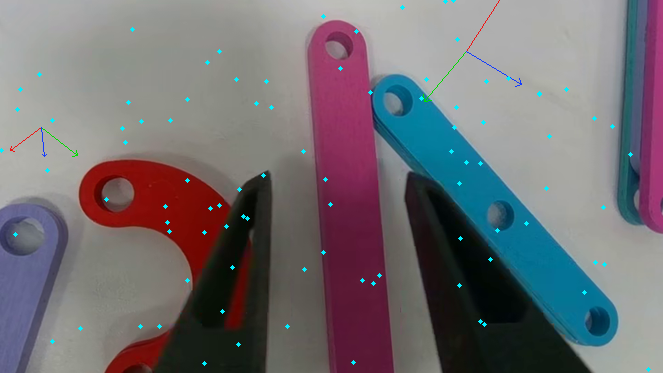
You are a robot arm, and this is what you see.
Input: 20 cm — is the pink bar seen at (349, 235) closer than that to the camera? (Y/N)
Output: Y.
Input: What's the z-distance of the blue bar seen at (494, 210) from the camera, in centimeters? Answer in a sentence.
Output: The blue bar seen at (494, 210) has a depth from the camera of 15.3 cm.
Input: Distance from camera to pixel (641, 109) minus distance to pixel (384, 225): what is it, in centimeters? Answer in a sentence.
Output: Taking pixel (384, 225) as the reference, pixel (641, 109) is farther away by 2.4 cm.
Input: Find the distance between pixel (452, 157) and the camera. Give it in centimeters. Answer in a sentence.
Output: In this image, the depth of pixel (452, 157) is roughly 14.6 cm.
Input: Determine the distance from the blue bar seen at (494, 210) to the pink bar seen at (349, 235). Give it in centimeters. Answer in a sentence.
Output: The vector from the blue bar seen at (494, 210) to the pink bar seen at (349, 235) has a length of 5.4 cm.
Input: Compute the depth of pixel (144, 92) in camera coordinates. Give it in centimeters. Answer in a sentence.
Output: Pixel (144, 92) lies at roughly 13.0 cm from the camera.
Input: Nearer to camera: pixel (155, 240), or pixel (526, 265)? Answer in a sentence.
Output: In the depth comparison of pixel (155, 240) and pixel (526, 265), the closer one is pixel (155, 240).
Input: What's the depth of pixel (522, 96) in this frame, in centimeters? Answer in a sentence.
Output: The z-distance from the camera to pixel (522, 96) is 16.6 cm.
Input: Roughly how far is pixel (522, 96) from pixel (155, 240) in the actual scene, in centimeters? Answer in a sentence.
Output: Pixel (522, 96) and pixel (155, 240) sit about 13.6 cm from each other.
